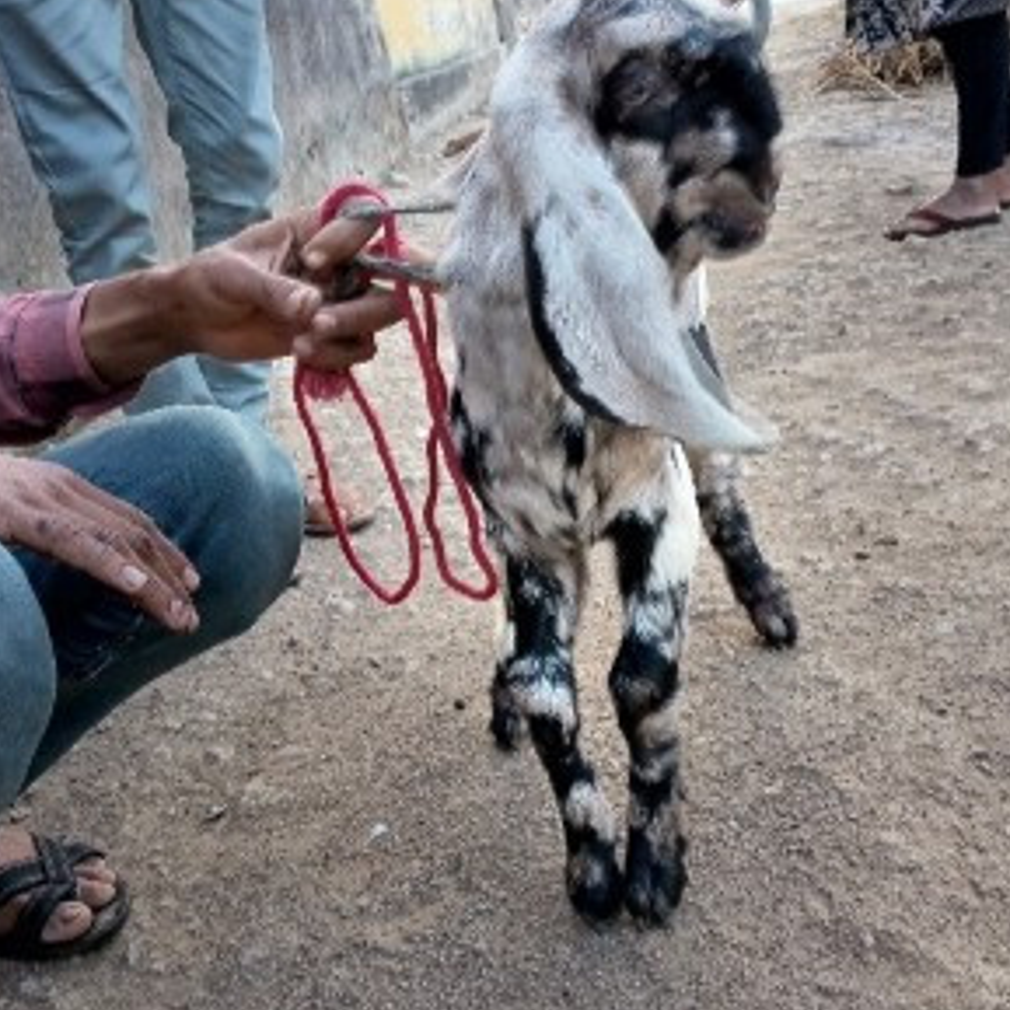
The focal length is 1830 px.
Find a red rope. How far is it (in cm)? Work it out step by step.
Location: (435, 435)
Endpoints: (347, 183), (449, 588)
Size in pixels = sqrt((449 - 347)^2 + (588 - 183)^2) = 418 px
Physical size: about 29.7 cm
Distance = focal length * physical size / size in pixels = 1830 * 29.7 / 418 = 130.0 cm
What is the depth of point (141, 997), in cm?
133.4
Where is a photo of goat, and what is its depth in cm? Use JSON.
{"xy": [613, 386], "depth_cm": 113.2}
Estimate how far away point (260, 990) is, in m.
1.334
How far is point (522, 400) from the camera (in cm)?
125.0
